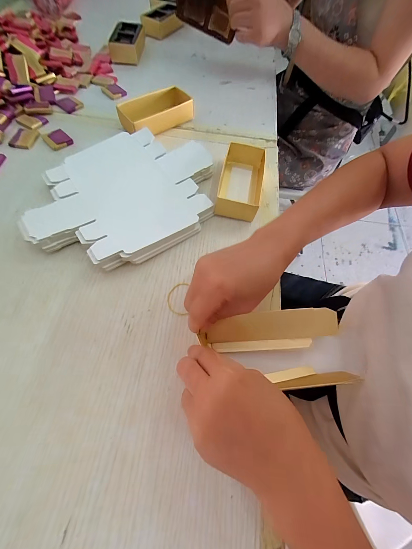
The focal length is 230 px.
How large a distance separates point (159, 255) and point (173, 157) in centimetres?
15.4

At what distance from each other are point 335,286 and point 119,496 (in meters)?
0.417

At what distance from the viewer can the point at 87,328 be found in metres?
0.240

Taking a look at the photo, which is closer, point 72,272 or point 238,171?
point 72,272

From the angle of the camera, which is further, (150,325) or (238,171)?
(238,171)

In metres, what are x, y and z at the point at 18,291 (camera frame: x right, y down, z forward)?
(-0.205, 0.018, 0.253)

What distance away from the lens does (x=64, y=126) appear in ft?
1.248

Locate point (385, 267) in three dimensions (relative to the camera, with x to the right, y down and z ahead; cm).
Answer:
(89.8, -3.7, 115.4)

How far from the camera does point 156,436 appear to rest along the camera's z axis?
20.2cm

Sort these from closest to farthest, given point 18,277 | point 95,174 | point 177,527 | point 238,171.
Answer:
point 177,527, point 18,277, point 95,174, point 238,171

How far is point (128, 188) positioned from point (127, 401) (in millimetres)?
253

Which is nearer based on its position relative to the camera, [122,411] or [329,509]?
[329,509]

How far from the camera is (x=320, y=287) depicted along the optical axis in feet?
1.421

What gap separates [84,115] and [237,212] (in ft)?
1.095

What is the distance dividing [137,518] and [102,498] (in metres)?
0.031

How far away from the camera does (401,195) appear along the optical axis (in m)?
0.273

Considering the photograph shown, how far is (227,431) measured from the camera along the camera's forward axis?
0.146 m

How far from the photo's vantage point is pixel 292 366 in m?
0.234

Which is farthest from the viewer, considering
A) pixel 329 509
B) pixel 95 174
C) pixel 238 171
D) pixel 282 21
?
pixel 282 21

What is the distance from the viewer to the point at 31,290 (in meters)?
0.255

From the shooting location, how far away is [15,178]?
1.085 ft

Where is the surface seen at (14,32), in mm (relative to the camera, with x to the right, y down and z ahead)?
(-359, -454, 432)

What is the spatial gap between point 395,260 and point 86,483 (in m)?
1.442
